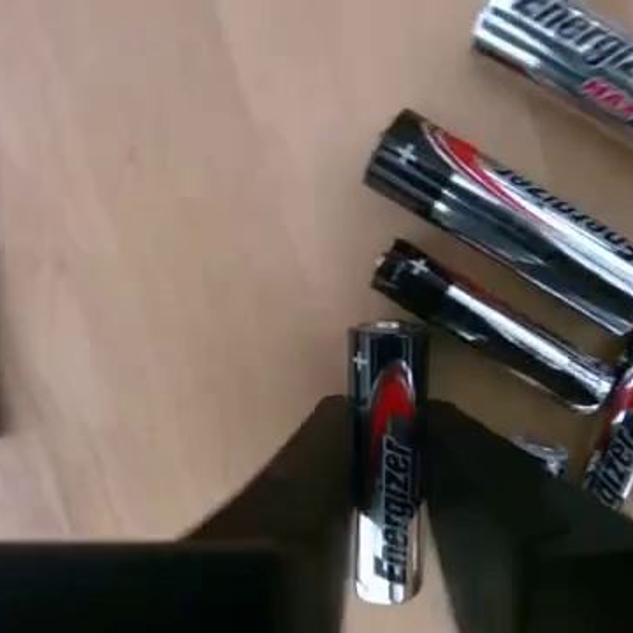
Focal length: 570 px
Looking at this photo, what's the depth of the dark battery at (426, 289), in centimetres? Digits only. 8.2
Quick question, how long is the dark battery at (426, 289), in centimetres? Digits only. 3.9
